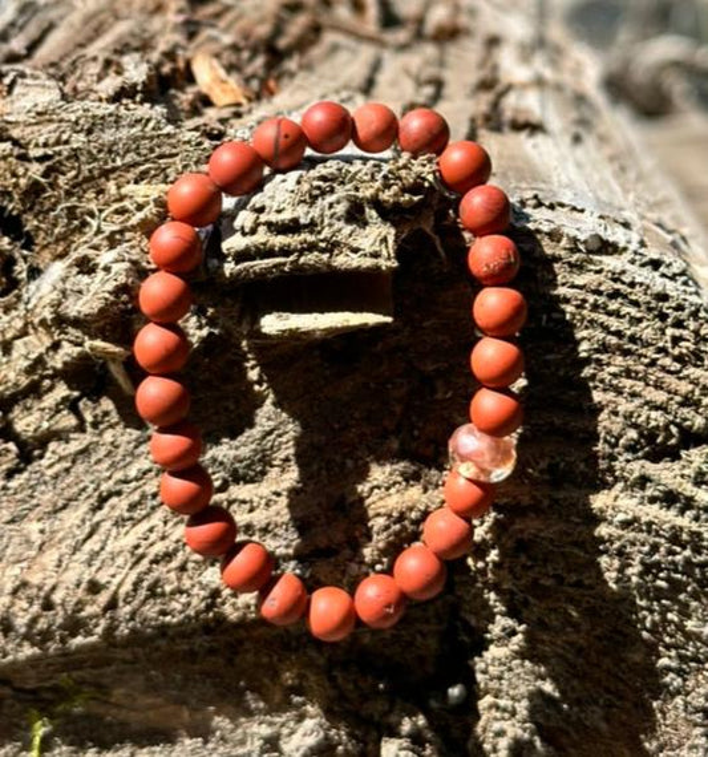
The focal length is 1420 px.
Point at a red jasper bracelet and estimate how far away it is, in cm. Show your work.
Location: (489, 361)
Edge pixels: (330, 640), (342, 106)
Span in pixels = √((342 - 330)² + (640 - 106)²) = 534 px
Real span ≈ 7.8 cm
Depth = focal length × real span / span in pixels = 1420 × 7.8 / 534 = 20.7 cm
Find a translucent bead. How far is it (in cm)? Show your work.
Location: (481, 454)
Edge pixels: (448, 442), (514, 464)
Span in pixels = √((514 - 448)² + (464 - 442)²) = 70 px
Real span ≈ 1.0 cm
Depth = focal length × real span / span in pixels = 1420 × 1.0 / 70 = 20.3 cm
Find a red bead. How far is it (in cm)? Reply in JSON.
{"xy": [161, 348], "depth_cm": 20.5}
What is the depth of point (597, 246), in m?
0.212
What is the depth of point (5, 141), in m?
0.215
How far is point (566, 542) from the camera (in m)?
0.219
